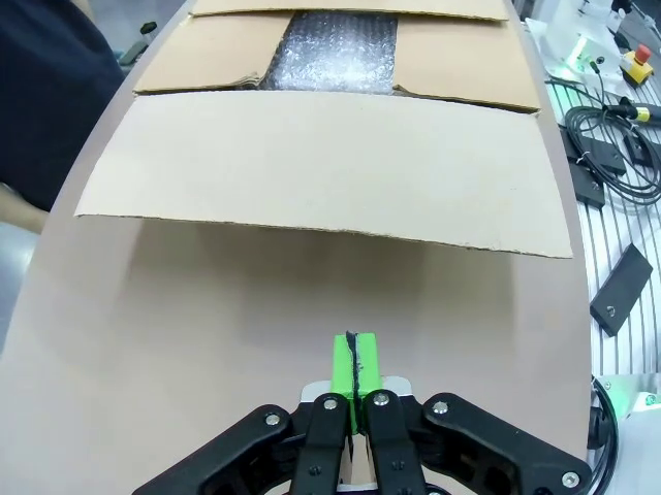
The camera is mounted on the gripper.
Prompt: Work out how far the cardboard box seen at (x=331, y=175) is from the camera's viewpoint. Give it in cm.
Response: The cardboard box seen at (x=331, y=175) sits about 23.5 centimetres away.

Prompt: Does the gap between the lens and pixel (x=59, y=362) exceed 10 centimetres? (Y/N)
Response: Y

Prompt: Would you say pixel (x=53, y=406) is behind pixel (x=105, y=122), depth-wise, from the camera's view? (Y/N)
Response: N

Prompt: Can you measure pixel (x=635, y=166) to the cardboard box seen at (x=331, y=175) in cm?
Response: Looks like 63.2 centimetres.

Prompt: quick check: pixel (x=635, y=166) or pixel (x=326, y=184) closer to cam?
Response: Pixel (x=326, y=184) is in front.

Prompt: Distance of pixel (x=438, y=293) from the lens in cm?
Response: Depth: 32.3 centimetres.

